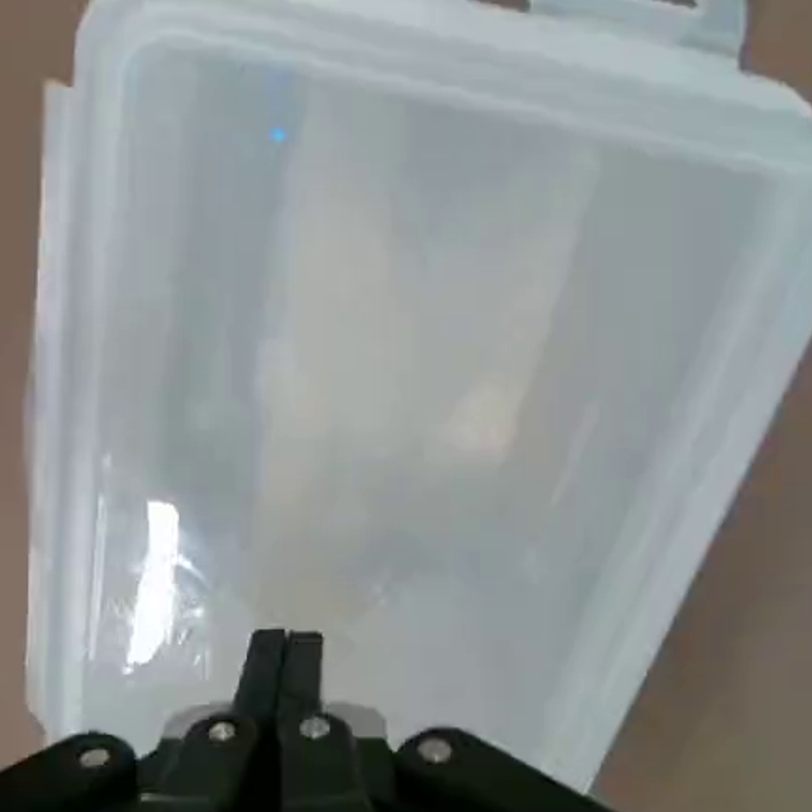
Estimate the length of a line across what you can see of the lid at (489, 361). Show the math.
Actual span ≈ 27.0 cm
Edges: (38, 338), (789, 377)
Apparent span = sqrt((789 - 38)^2 + (377 - 338)^2) = 752 px
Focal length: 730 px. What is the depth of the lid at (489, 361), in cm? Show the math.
Distance = focal length * actual span / apparent span = 730 * 27.0 / 752 = 26.2 cm
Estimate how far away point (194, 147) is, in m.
0.237
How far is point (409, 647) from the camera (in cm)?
30.9
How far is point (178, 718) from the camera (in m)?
0.290
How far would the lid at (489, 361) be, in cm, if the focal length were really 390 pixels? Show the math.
Distance = focal length * actual span / apparent span = 390 * 27.0 / 752 = 14.0 cm
